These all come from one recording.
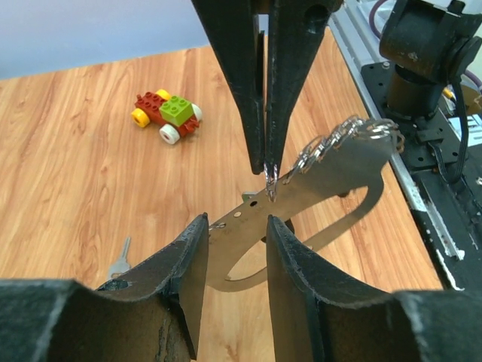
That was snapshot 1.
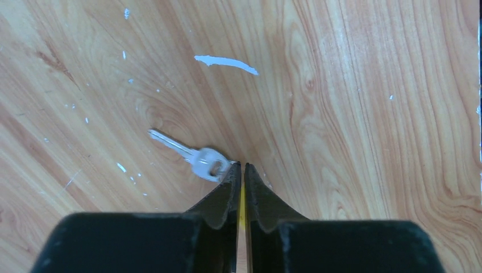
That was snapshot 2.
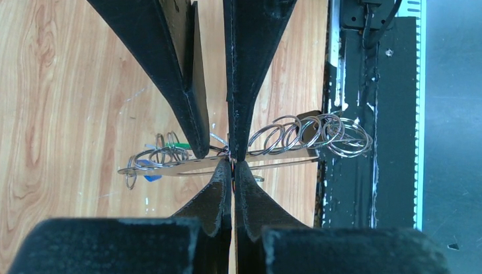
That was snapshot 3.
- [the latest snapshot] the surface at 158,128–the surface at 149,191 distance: 79 millimetres
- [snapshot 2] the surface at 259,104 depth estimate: 136 millimetres
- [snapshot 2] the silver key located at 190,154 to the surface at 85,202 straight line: 108 millimetres
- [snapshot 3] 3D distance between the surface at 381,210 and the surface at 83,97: 407 millimetres
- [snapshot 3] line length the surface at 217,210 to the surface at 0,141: 399 millimetres
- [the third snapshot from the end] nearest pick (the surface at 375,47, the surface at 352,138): the surface at 352,138
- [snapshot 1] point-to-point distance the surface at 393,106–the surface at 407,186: 110 millimetres
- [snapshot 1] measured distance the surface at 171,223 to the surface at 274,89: 291 millimetres
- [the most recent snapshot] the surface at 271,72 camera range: 374 millimetres
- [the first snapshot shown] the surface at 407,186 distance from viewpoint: 376 millimetres
